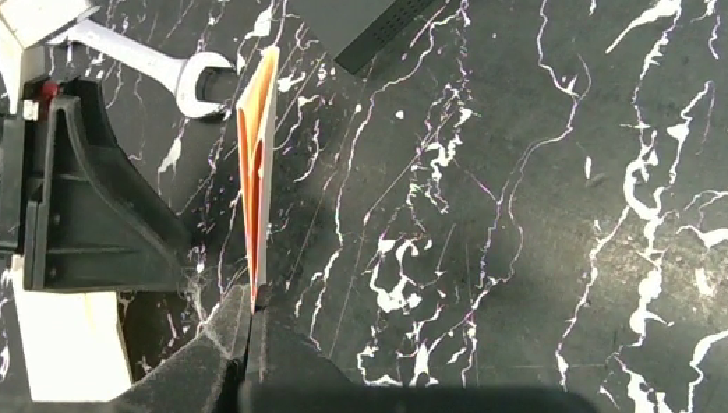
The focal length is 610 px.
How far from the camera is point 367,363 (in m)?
0.333

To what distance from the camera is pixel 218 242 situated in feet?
1.270

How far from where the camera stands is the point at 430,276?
1.068 feet

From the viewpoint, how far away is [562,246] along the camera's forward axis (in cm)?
30.2

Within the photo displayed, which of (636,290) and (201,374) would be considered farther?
(636,290)

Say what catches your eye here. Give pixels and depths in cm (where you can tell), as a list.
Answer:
- letter [257,186]
- wrench [141,50]: 43.4 cm

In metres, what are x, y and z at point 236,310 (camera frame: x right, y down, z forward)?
(-0.026, 0.021, 0.120)

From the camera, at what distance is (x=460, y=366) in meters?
0.312

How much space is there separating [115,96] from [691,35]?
1.222 feet

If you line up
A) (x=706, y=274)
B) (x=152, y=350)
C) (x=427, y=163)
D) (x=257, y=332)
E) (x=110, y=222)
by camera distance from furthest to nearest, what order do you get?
(x=152, y=350), (x=427, y=163), (x=110, y=222), (x=706, y=274), (x=257, y=332)

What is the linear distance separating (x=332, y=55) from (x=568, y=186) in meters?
0.143

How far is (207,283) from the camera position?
386 millimetres

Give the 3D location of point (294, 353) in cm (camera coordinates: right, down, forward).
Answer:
(-1.1, 2.3, 9.5)

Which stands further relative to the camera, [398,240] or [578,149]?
[398,240]

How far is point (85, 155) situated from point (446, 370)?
8.30 inches

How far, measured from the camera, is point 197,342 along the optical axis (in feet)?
0.327

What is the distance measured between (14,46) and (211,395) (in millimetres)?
265

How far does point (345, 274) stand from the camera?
346 mm
